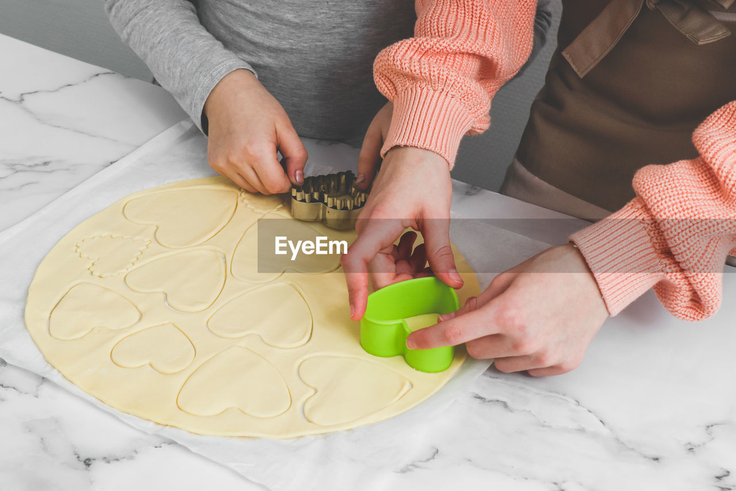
**Question:** Can you estimate how wide the green plastic cookie cutter near (396,327) actually is? Use centimetres.
**Answer:** 8.1

**Question:** Before the grasp: does the knit sweater cuff near (623,255) fit within a 19 cm grip aperture? (yes/no)
**Answer:** Yes

**Question:** Camera distance of the flower-shaped metal cutter near (328,200)? Use centimetres.
**Answer:** 78.8

**Question:** How far does the heart-shaped dough cutout near (349,388) extend at its longest? Use centimetres.
**Answer:** 7.7

**Question:** I need the length of the flower-shaped metal cutter near (328,200). Use centimetres.
**Answer:** 7.0

